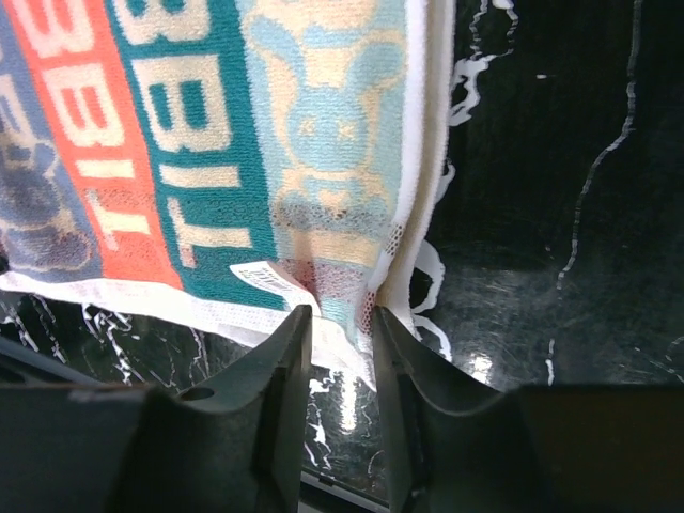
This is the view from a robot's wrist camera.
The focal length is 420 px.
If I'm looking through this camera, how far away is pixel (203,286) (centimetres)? 20.7 centimeters
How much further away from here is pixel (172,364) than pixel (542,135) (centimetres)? 14.9 centimeters
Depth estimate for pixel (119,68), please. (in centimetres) 16.7 centimeters
